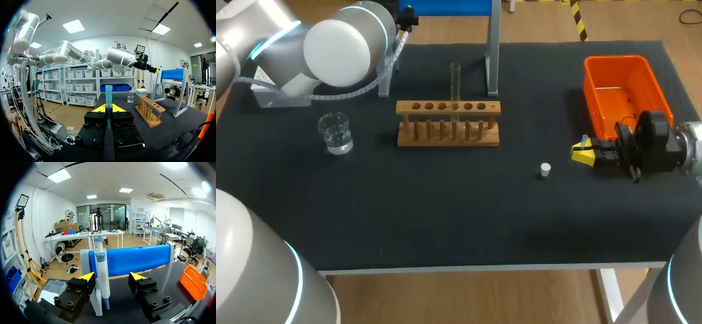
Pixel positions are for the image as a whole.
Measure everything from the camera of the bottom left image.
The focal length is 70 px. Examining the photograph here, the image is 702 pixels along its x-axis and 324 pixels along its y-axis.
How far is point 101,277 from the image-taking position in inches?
5.41

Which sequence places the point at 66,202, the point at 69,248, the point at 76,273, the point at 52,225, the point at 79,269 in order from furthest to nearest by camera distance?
the point at 66,202
the point at 69,248
the point at 52,225
the point at 79,269
the point at 76,273

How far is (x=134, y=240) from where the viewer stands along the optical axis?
342.4cm

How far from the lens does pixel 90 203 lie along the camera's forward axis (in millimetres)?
4698

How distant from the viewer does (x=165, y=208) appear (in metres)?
3.862

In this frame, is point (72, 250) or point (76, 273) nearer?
point (76, 273)

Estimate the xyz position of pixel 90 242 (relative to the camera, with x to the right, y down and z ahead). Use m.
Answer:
(-0.510, -0.100, 1.687)

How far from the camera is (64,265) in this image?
163.3 cm

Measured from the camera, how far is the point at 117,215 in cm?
536.0

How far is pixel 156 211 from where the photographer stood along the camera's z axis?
3993 mm

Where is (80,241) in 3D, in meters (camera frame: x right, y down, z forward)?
(-1.659, -0.271, 3.517)

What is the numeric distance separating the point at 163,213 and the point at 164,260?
235.99 inches

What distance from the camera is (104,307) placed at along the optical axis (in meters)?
0.233

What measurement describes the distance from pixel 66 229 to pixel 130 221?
3.871 meters

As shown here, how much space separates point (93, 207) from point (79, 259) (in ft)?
14.907

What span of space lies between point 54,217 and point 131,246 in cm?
351.6

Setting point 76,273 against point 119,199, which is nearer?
point 76,273
